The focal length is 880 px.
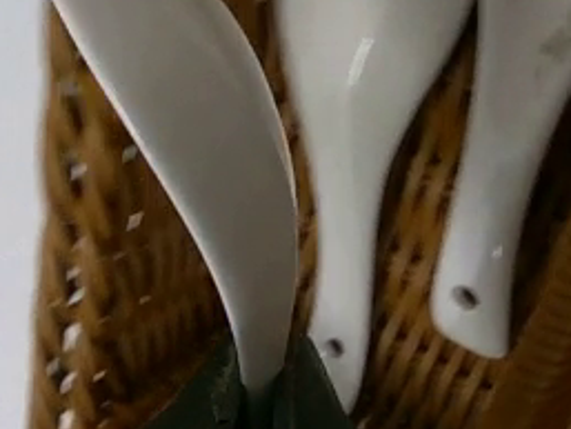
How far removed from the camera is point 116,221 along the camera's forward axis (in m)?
0.181

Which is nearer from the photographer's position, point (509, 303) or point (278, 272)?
point (278, 272)

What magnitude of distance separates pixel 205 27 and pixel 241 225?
0.027 metres

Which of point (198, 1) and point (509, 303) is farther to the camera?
point (509, 303)

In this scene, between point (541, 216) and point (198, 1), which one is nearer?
point (198, 1)

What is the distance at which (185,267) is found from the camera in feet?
0.698

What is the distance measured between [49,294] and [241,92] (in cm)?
9.2

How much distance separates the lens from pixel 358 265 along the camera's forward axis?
198 mm

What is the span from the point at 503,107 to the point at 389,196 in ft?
0.158

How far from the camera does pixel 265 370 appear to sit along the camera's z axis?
0.124 metres

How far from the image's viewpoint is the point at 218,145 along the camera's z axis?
11.8 centimetres

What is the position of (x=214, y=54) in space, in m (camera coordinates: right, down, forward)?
(-0.009, -0.021, 0.117)

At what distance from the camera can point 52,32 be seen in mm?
162

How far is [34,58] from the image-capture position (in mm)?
269

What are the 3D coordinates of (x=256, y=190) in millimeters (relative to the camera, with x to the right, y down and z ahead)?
(-4, -3, 122)

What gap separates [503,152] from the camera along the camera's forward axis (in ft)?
0.511

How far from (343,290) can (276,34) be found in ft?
0.200

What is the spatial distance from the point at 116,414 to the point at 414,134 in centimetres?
9.8

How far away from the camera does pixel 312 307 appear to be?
0.220 metres

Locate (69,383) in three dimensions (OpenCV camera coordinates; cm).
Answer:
(-5.0, 3.9, 20.2)

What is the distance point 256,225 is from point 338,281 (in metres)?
0.085
